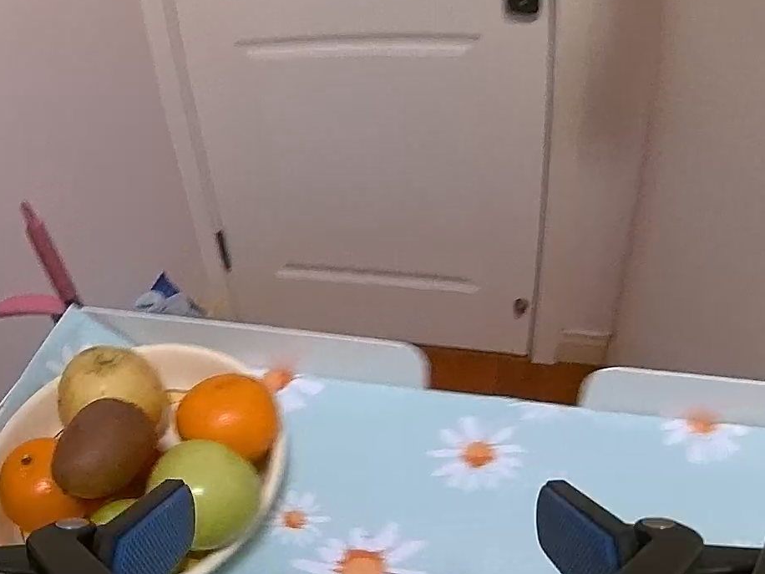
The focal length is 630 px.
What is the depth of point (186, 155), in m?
1.352
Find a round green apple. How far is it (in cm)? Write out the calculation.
Pixel: (220, 478)
Edges: (178, 445), (240, 533)
Size in pixels = √((240 − 178)² + (533 − 445)²) = 108 px
Physical size ≈ 5.2 cm
Depth = focal length × physical size ÷ size in pixels = 630 × 5.2 ÷ 108 = 30.3 cm
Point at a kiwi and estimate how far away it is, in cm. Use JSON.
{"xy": [108, 440], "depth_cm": 31.4}
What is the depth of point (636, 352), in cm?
111.9
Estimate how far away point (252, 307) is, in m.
1.639
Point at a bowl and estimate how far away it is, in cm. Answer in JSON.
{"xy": [183, 365], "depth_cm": 41.7}
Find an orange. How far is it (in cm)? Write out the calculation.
Pixel: (234, 410)
Edges: (183, 397), (278, 428)
Size in pixels = √((278 − 183)² + (428 − 397)²) = 100 px
Physical size ≈ 5.5 cm
Depth = focal length × physical size ÷ size in pixels = 630 × 5.5 ÷ 100 = 34.6 cm
